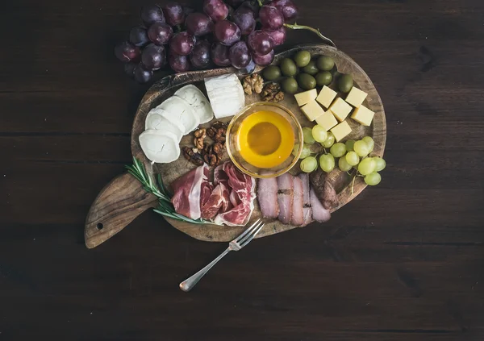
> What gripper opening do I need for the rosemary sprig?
3.3 centimeters
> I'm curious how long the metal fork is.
14.1 centimeters
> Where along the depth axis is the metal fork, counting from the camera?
87.6 centimeters
